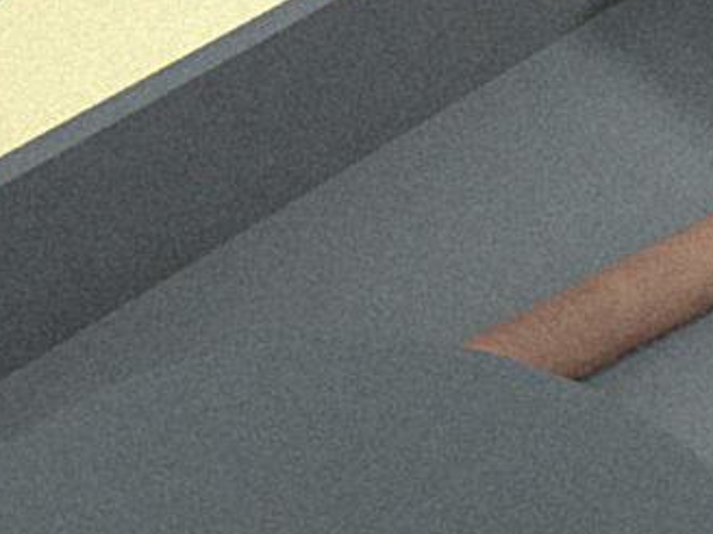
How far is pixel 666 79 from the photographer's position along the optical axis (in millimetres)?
469

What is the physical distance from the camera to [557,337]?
0.376 metres

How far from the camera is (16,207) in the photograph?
364mm

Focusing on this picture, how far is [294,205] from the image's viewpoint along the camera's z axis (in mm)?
442

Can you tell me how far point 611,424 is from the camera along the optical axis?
0.289 m

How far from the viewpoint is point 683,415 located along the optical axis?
38.6cm

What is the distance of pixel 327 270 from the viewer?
0.425 meters

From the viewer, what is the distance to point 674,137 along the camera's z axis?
0.452 metres
